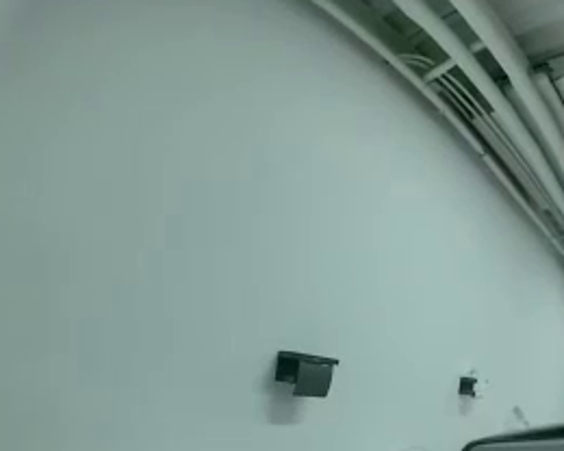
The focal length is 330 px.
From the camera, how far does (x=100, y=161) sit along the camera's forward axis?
93.0 cm

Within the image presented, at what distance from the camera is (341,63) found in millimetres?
1511

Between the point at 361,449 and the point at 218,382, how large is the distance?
2.165 ft

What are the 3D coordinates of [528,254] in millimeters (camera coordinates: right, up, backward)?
(1962, -102, -2227)

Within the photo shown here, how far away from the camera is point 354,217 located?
132.1cm

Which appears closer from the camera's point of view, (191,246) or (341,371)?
(191,246)

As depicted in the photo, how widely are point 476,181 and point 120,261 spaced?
1.987m

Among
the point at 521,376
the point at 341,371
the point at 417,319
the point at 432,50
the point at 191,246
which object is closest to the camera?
the point at 191,246

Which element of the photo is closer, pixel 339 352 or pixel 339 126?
pixel 339 352

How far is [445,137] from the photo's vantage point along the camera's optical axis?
1.842 meters

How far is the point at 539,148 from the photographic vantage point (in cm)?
176.6

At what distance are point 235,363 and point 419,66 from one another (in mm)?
1710

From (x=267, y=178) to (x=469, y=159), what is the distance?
145.8cm

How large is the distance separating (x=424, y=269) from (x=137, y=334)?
123.8 centimetres

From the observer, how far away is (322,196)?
1.266m

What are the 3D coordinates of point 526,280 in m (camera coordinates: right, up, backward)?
(1.882, -0.307, -2.112)

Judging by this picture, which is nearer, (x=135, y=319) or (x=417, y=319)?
(x=135, y=319)

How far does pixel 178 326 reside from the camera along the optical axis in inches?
35.33

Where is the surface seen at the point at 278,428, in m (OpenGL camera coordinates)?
(-0.036, -0.640, -0.923)

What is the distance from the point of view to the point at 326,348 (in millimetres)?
1099

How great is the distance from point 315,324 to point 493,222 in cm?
160.1

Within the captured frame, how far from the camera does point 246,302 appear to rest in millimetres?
1011

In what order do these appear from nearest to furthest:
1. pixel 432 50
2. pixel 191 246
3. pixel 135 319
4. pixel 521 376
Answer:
pixel 135 319
pixel 191 246
pixel 432 50
pixel 521 376
